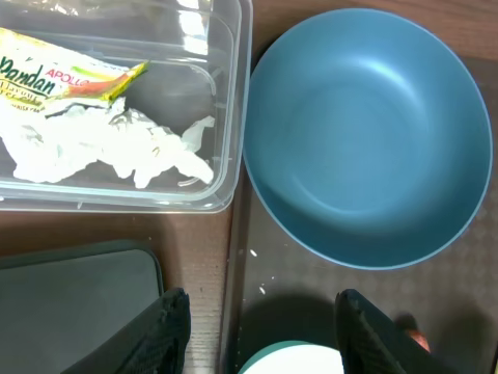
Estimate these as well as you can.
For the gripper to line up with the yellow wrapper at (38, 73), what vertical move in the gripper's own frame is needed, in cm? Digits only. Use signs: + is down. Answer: -3.9
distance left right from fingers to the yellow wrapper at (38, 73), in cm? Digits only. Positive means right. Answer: -17.0
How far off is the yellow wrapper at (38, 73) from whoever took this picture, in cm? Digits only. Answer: 25.5
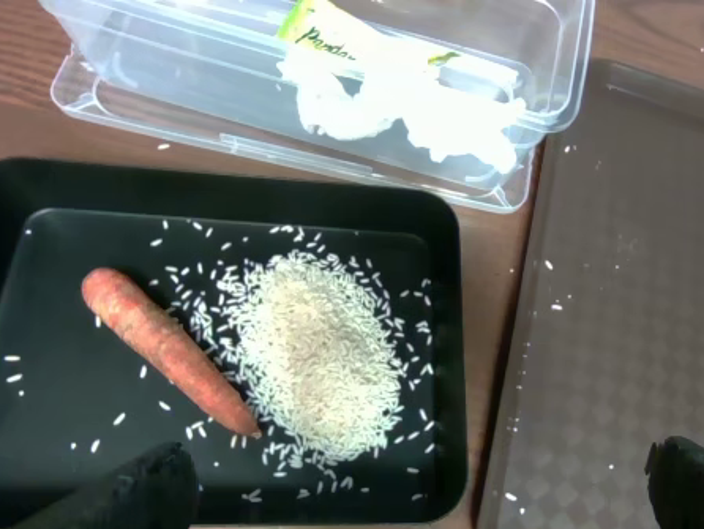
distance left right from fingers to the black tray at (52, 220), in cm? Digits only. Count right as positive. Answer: -22.2
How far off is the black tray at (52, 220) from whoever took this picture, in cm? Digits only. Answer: 30.9
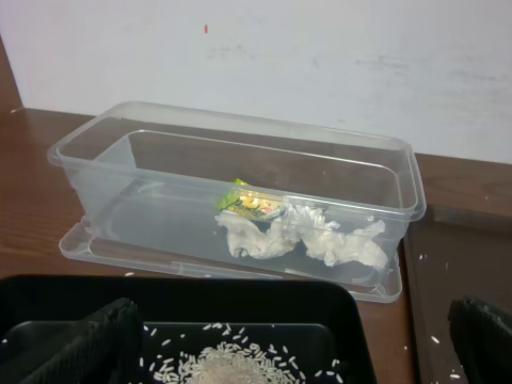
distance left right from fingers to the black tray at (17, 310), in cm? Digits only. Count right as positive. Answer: -20.6
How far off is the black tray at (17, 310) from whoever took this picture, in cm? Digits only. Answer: 25.6
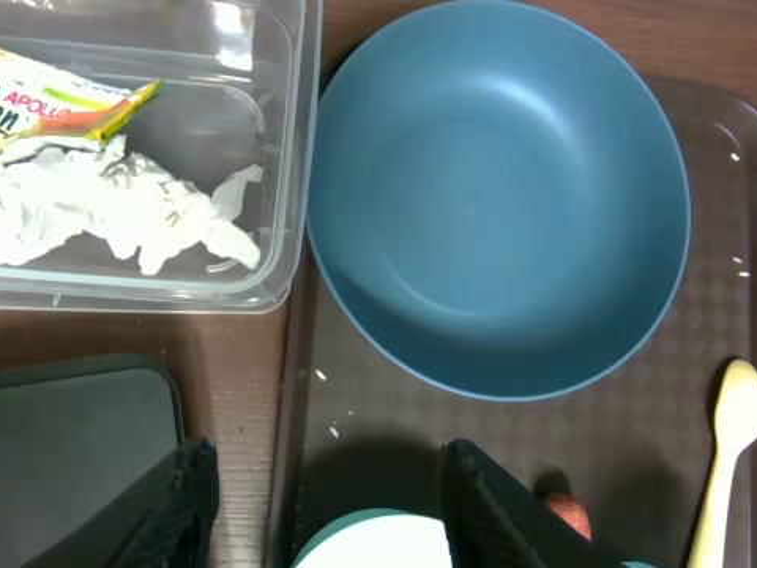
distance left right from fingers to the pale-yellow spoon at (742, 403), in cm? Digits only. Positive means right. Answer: 24.9
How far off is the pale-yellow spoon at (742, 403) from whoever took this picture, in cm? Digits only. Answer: 30.3
